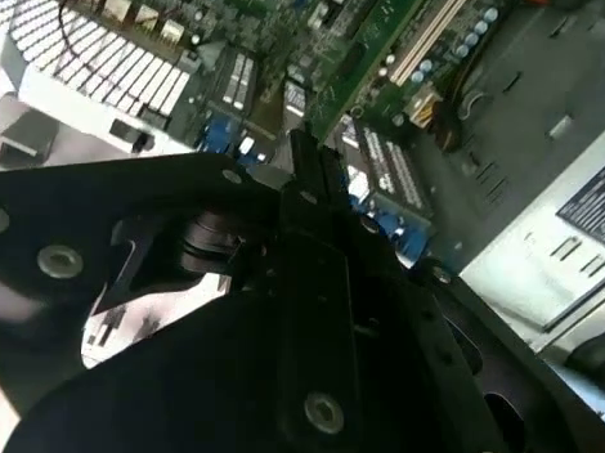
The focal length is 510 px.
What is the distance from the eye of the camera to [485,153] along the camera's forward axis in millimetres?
293

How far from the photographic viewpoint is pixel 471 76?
343 mm

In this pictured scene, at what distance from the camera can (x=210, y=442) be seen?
6.3 centimetres

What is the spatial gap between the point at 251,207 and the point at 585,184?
7.28 inches

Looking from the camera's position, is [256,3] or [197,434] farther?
[256,3]

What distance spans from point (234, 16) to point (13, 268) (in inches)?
11.83

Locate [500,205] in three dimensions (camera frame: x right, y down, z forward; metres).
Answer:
(0.099, -0.011, 0.262)

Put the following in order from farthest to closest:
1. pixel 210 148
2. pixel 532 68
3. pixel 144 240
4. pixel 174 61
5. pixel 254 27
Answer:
pixel 254 27, pixel 174 61, pixel 532 68, pixel 210 148, pixel 144 240

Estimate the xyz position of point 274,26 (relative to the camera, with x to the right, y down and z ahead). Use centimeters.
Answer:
(-1.9, -13.5, 33.4)

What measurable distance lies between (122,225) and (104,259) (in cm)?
1.3

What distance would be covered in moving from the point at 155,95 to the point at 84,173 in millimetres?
193

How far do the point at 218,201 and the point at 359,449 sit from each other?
0.060 metres

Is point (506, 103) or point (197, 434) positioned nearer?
point (197, 434)

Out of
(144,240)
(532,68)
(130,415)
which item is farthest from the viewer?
(532,68)

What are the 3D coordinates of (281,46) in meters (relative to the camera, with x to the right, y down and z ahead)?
(-0.015, -0.123, 0.342)

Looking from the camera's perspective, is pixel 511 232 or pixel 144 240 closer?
pixel 144 240

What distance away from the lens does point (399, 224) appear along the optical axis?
0.290 m

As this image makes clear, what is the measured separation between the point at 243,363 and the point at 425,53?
31.3cm

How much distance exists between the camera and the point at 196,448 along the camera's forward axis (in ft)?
0.203

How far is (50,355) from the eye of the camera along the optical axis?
71mm

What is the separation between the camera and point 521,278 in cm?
26.8

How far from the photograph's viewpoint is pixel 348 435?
67 millimetres

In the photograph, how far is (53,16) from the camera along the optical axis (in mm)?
271
